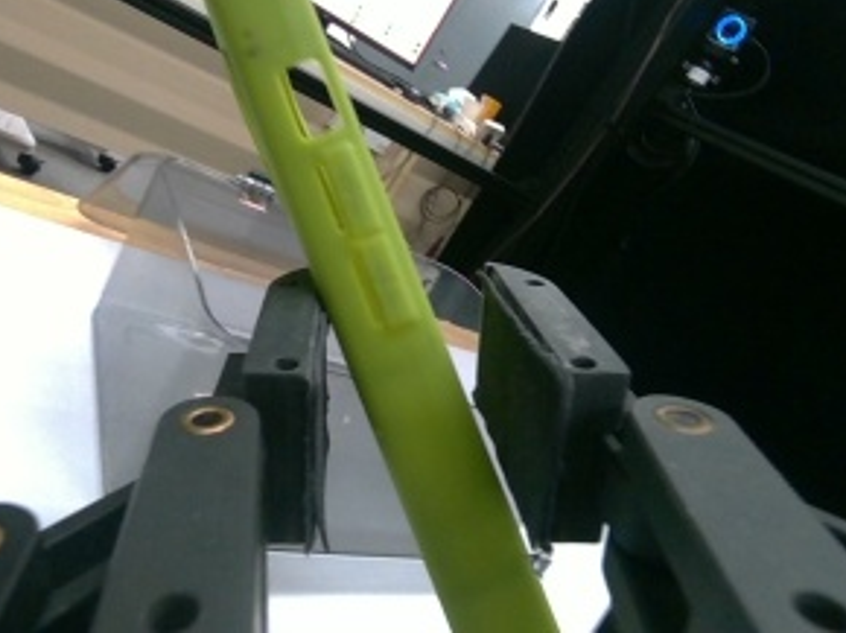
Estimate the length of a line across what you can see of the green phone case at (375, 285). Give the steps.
Real span ≈ 1.7 cm
Opposite edges: (326, 305), (416, 270)
Span in pixels = √((416 − 326)² + (305 − 270)²) = 97 px
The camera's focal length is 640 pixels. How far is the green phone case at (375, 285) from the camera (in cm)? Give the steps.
Distance = focal length × real span / span in pixels = 640 × 1.7 / 97 = 11.2 cm
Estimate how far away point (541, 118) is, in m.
1.45
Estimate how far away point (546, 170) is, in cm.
148.0
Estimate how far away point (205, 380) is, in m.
0.22
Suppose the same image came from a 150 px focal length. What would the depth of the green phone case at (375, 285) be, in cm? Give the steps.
Distance = focal length × real span / span in pixels = 150 × 1.7 / 97 = 2.6 cm
